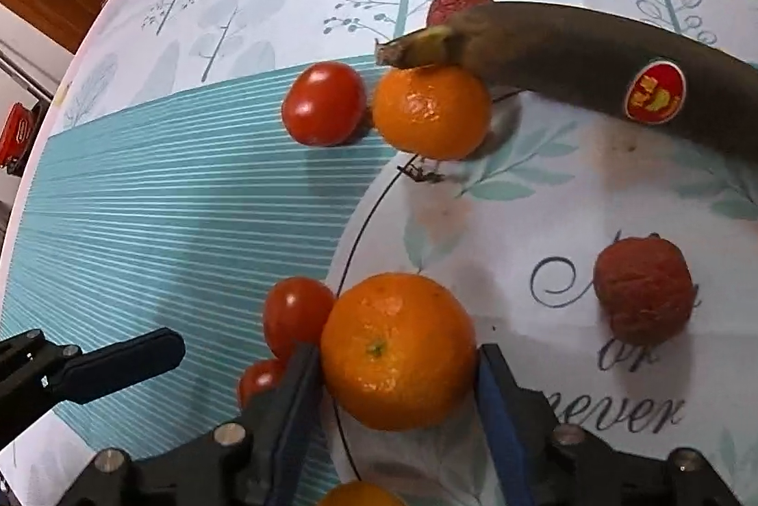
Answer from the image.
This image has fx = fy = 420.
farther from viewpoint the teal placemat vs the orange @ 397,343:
The teal placemat.
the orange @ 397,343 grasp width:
42 millimeters.
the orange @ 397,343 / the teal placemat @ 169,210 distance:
162 millimeters.
